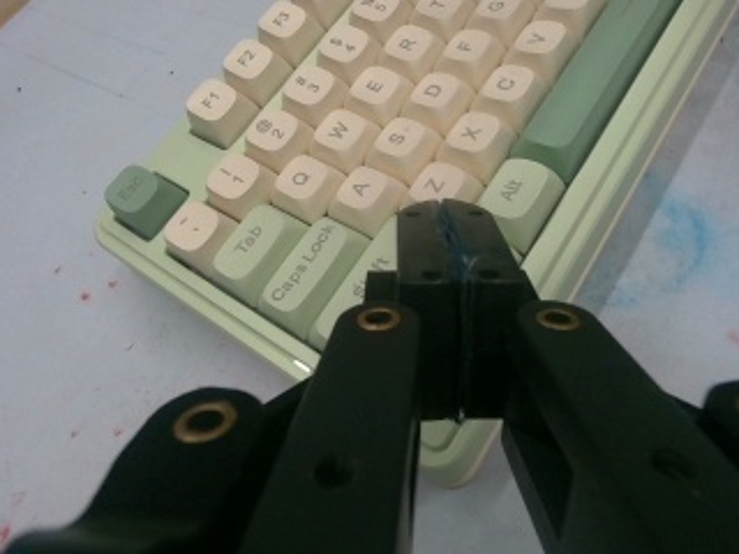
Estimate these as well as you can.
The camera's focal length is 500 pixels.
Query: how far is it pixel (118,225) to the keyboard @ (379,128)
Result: approx 8.9 centimetres
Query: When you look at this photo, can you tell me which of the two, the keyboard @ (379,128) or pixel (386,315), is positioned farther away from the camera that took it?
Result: The keyboard @ (379,128) lies farther out.
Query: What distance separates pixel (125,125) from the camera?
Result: Around 24.6 centimetres.
